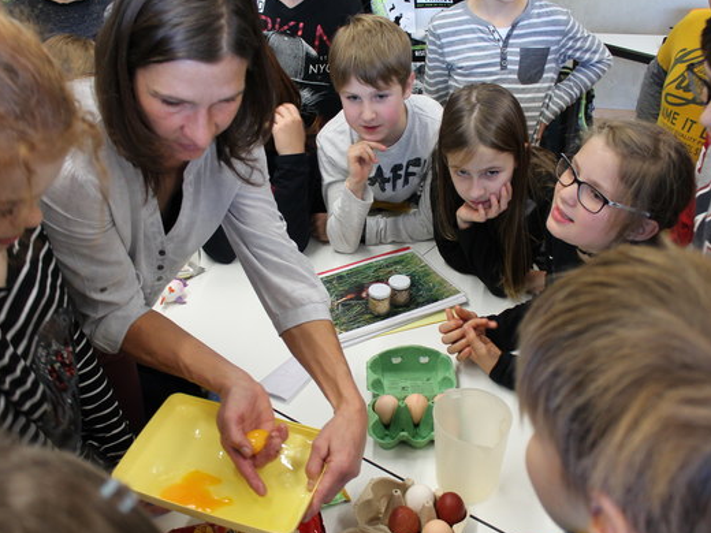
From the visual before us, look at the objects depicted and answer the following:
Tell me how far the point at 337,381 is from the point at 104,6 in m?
2.13

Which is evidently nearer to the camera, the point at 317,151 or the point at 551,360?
the point at 551,360

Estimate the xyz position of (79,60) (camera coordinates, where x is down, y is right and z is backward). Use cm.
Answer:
(-48, -64, -139)

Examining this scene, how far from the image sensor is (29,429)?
855mm

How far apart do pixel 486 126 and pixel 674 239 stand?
50 cm

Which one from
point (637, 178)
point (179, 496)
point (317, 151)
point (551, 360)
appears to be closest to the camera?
point (551, 360)

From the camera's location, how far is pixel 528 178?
1.61 meters

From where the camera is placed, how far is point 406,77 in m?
1.79

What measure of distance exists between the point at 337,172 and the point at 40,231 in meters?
1.01

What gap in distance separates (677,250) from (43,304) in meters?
0.85

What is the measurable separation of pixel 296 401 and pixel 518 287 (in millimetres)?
643

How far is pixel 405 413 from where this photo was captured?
3.71 feet

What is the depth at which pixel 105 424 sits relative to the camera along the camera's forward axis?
1086 millimetres

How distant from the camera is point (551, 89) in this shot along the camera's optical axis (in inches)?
88.3

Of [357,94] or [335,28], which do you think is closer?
[357,94]

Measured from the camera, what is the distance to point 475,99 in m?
1.54

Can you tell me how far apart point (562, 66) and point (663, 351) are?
81.3 inches

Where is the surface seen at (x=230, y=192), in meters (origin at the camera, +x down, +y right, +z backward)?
(-0.15, -0.25, -1.21)

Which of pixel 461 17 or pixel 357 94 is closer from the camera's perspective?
pixel 357 94

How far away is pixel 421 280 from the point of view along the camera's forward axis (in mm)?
1573

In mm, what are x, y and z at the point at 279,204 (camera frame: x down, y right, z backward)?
(-170, -208, -1653)

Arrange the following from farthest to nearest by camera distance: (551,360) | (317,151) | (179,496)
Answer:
(317,151)
(179,496)
(551,360)

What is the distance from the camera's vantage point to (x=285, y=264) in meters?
1.24
